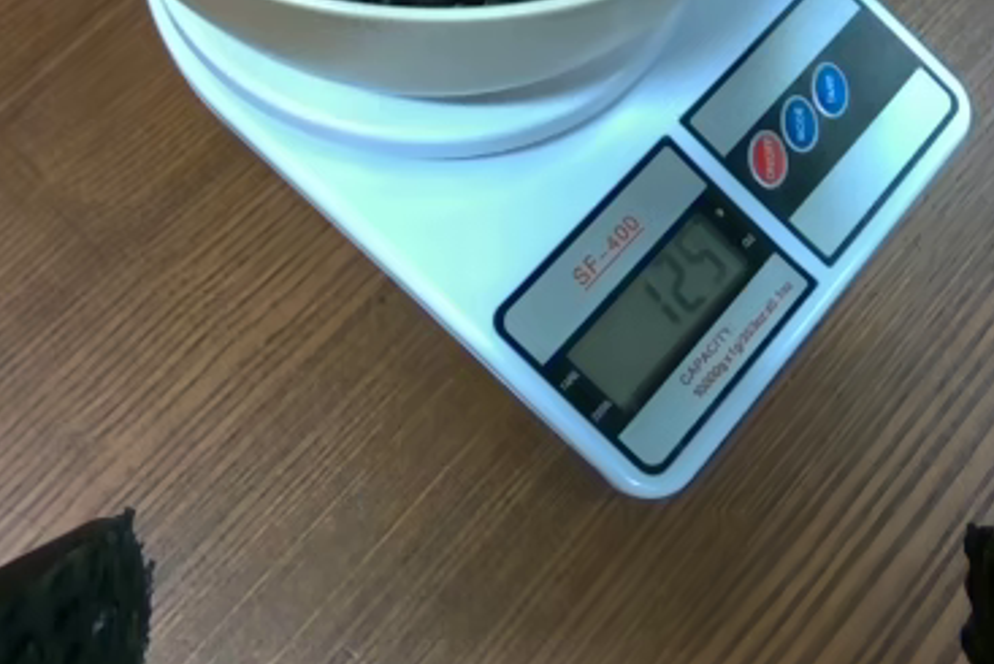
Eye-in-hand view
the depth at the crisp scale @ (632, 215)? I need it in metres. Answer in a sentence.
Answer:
The crisp scale @ (632, 215) is at a depth of 0.223 m.
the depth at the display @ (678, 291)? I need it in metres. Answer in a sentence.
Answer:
The display @ (678, 291) is at a depth of 0.222 m.
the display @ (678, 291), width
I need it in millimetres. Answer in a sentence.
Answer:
Measured across, the display @ (678, 291) comes to 21 mm.
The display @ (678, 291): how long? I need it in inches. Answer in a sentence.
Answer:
The overall length of the display @ (678, 291) works out to 1.9 in.
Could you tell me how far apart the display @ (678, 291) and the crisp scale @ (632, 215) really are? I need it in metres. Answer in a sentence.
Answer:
Measured point to point, the display @ (678, 291) and the crisp scale @ (632, 215) are 0.022 m apart.
